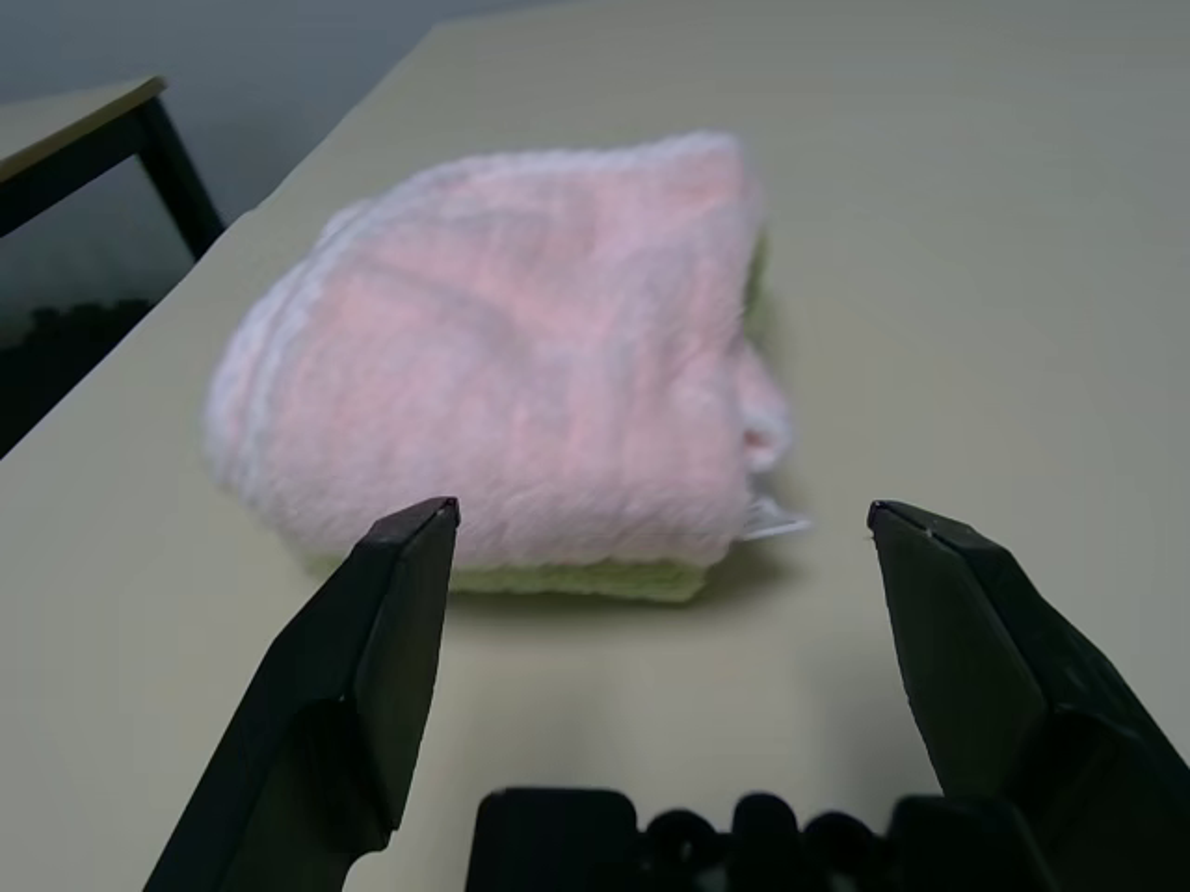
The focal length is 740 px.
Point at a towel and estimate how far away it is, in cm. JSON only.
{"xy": [523, 354], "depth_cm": 17.5}
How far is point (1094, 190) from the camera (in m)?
0.333
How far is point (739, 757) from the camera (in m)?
0.169
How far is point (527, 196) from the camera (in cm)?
23.3
